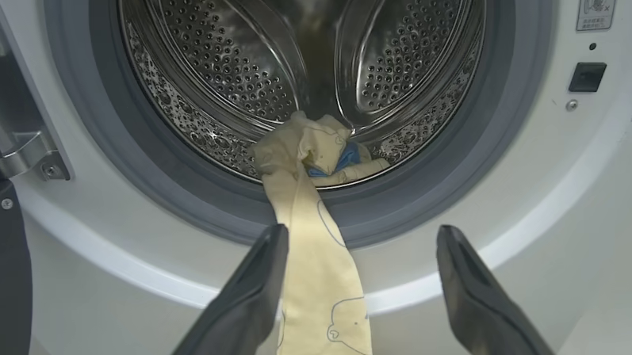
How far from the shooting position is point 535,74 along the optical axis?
26.0cm

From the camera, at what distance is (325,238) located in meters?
0.35

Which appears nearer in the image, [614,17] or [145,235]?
[614,17]

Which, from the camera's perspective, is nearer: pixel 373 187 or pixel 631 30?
pixel 631 30

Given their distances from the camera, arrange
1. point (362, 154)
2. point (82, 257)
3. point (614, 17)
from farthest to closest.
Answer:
point (362, 154) > point (82, 257) > point (614, 17)

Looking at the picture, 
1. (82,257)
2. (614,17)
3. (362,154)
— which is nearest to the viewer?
(614,17)

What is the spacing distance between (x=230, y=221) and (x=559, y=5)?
0.30 metres

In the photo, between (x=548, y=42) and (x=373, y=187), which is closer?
(x=548, y=42)

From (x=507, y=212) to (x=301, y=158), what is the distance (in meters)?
0.23

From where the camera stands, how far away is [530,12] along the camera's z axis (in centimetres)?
23.5

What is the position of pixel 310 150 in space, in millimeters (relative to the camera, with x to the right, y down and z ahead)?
(-5, -31, 463)

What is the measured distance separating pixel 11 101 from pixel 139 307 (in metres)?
0.21

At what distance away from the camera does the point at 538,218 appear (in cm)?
32.9

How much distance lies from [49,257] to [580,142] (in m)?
0.45

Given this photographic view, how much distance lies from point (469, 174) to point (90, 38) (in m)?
0.29

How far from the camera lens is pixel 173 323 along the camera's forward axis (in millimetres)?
400

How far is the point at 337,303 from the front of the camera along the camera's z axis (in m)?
0.37

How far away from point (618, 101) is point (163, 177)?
0.35 metres

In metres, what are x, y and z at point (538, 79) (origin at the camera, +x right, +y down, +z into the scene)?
(0.160, -0.071, 0.263)

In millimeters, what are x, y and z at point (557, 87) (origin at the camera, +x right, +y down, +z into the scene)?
(178, -67, 269)

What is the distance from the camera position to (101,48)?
27.0cm

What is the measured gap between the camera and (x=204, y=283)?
1.288 ft

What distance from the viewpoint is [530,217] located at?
1.089ft
